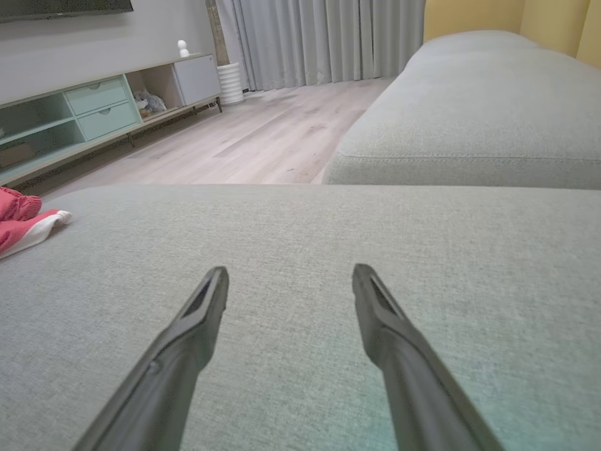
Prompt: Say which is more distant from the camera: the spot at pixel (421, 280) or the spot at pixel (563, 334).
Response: The spot at pixel (421, 280).

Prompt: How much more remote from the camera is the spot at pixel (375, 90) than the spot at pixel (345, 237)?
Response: Approx. 2486 mm.

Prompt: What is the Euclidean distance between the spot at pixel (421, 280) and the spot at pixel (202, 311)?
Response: Approx. 134 mm.

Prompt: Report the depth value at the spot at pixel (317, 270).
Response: Approx. 196 mm.

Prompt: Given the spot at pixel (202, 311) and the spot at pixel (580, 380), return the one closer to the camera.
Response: The spot at pixel (202, 311).

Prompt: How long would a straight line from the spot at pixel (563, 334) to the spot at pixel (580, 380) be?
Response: Approx. 23 mm.

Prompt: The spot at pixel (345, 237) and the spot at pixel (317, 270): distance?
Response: Approx. 42 mm.

